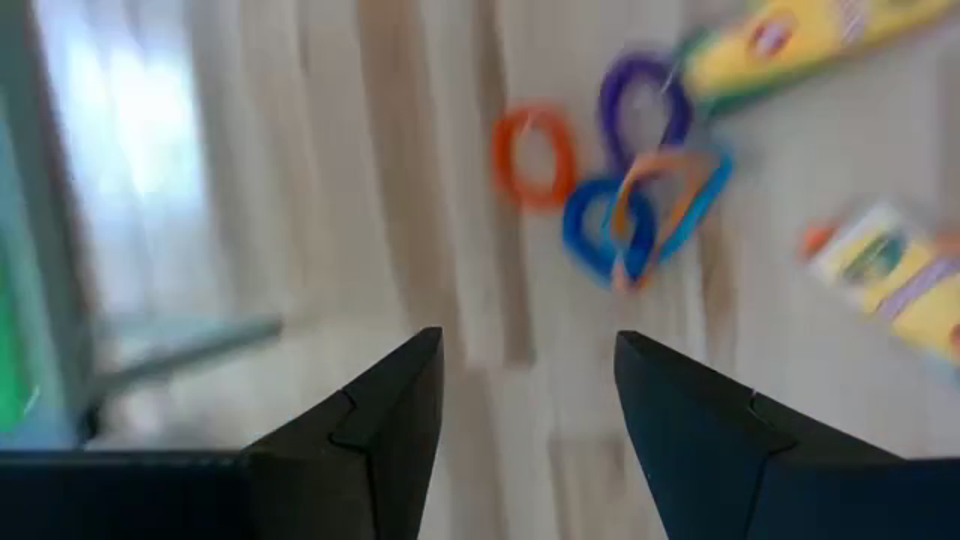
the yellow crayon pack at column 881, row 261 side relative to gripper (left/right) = Right.
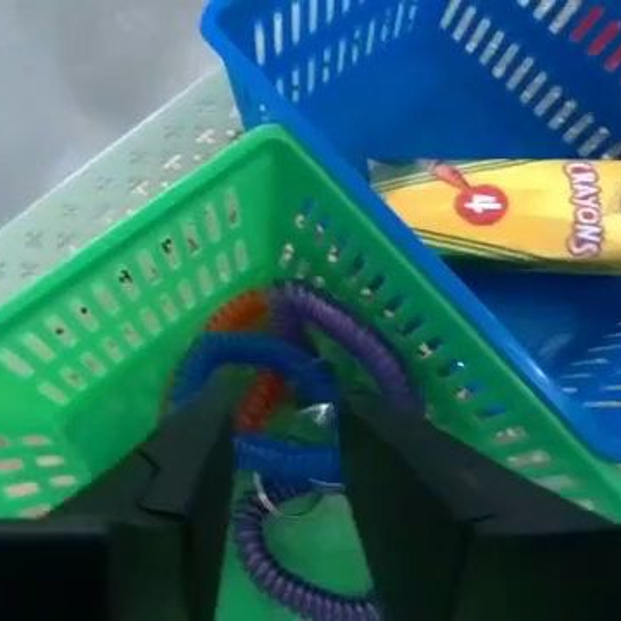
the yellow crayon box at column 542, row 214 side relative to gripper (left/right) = Right.
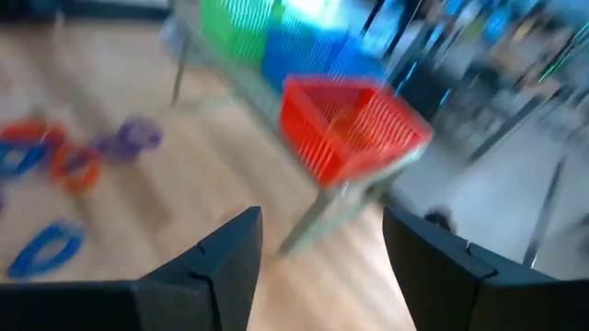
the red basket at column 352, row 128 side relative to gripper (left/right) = Right.
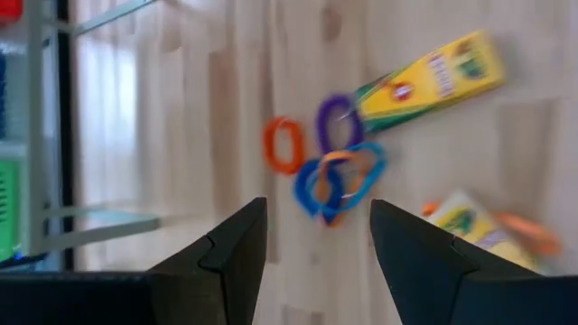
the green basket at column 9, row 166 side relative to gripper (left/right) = Left.
